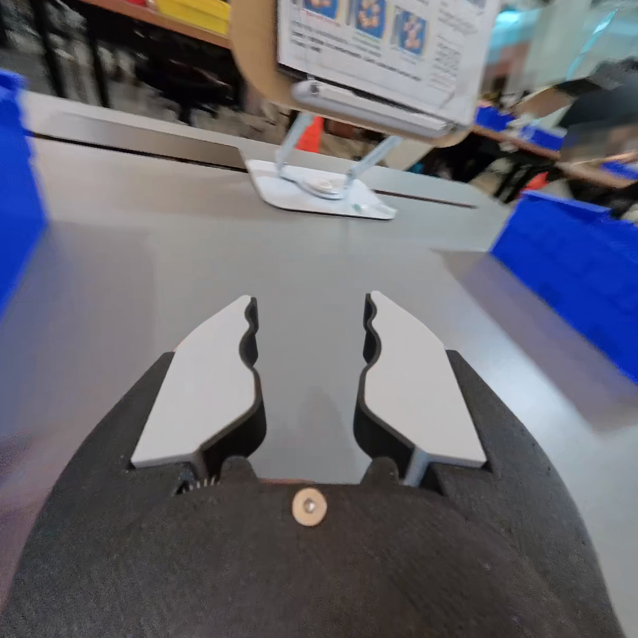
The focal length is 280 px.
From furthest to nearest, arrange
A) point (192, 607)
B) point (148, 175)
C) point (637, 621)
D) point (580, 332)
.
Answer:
point (580, 332)
point (148, 175)
point (637, 621)
point (192, 607)

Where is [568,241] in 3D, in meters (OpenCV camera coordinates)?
(0.329, -0.104, 0.377)

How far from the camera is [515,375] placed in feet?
0.921

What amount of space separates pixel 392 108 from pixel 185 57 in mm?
1620

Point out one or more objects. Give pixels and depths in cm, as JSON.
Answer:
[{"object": "document stand", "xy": [320, 195], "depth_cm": 44.4}, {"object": "bare grey worktop", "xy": [305, 254], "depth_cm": 32.8}]

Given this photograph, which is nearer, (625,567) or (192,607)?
(192,607)

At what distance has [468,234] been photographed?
530mm

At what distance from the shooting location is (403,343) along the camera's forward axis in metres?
0.095

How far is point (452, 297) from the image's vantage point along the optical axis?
353 millimetres

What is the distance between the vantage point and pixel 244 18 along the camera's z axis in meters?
0.250

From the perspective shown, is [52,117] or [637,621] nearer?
[637,621]

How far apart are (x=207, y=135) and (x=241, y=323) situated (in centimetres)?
55.9

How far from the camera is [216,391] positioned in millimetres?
76

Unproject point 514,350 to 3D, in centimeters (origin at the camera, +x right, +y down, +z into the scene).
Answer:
(21.0, 3.3, 31.0)

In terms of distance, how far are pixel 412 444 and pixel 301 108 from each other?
0.351 m

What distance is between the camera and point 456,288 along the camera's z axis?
370mm

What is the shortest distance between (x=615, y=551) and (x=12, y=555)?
32.3 cm

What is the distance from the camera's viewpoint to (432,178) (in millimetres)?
758
